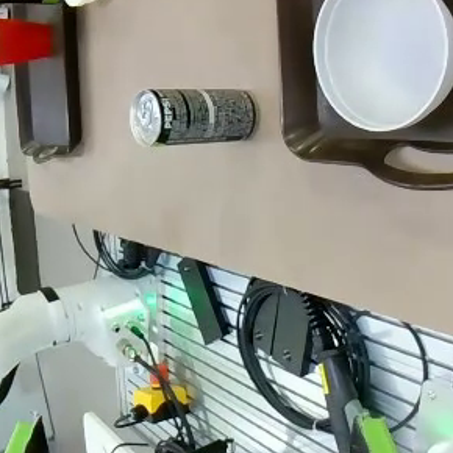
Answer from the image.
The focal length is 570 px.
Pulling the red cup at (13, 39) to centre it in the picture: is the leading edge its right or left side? right
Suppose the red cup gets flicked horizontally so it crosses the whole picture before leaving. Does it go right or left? right
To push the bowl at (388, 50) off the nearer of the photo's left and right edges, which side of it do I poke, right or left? left
